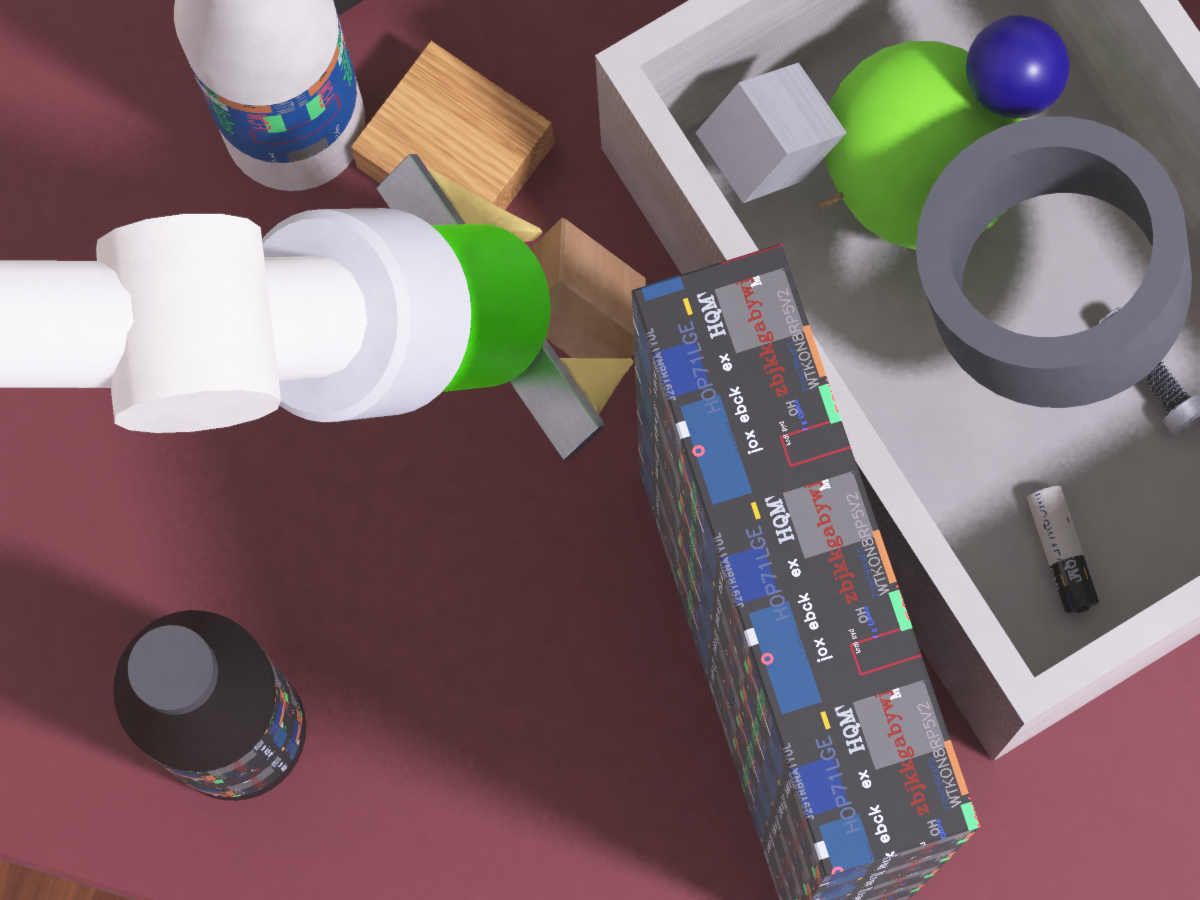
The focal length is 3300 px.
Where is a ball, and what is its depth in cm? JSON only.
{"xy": [1017, 66], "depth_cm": 125.9}
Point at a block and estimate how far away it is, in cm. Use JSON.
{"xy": [587, 294], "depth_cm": 123.8}
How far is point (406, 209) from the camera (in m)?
1.22
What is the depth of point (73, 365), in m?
1.04
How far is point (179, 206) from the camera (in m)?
1.37
